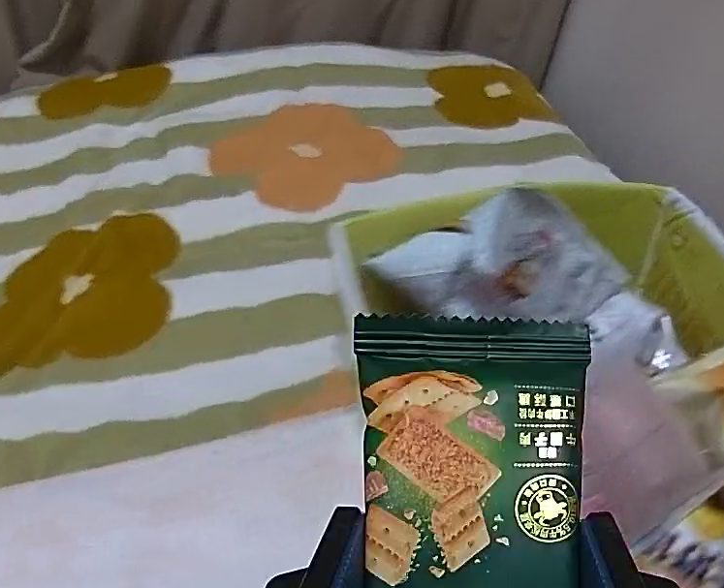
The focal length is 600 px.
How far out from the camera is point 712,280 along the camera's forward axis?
14.19 inches

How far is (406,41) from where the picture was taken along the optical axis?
53.15 inches

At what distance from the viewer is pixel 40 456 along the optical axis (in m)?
0.532

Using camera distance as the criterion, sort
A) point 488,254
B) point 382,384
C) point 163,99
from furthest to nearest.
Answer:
point 163,99 > point 488,254 > point 382,384

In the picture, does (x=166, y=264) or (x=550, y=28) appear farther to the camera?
(x=550, y=28)

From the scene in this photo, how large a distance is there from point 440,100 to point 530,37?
42.4 cm

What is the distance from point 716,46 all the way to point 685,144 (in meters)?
0.207

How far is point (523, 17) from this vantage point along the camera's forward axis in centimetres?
129.3

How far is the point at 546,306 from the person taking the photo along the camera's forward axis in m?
0.318

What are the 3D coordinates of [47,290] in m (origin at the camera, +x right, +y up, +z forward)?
(-0.414, 0.018, 0.705)

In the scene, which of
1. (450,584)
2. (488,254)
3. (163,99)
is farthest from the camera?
(163,99)

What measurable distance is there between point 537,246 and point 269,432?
0.211 meters

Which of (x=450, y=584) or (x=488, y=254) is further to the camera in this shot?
(x=488, y=254)

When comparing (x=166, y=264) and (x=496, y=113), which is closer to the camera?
(x=166, y=264)

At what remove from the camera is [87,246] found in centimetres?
76.4

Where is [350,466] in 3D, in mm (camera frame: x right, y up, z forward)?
(-9, -109, 370)

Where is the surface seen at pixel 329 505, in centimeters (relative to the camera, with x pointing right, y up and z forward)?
(-2.3, -12.8, 35.1)

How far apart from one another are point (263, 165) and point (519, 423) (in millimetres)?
846

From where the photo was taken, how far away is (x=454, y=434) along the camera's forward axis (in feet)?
0.372

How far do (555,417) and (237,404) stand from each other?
1.751 ft

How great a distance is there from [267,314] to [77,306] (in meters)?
0.247

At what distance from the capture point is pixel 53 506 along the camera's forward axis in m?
0.334

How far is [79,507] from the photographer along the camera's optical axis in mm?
336
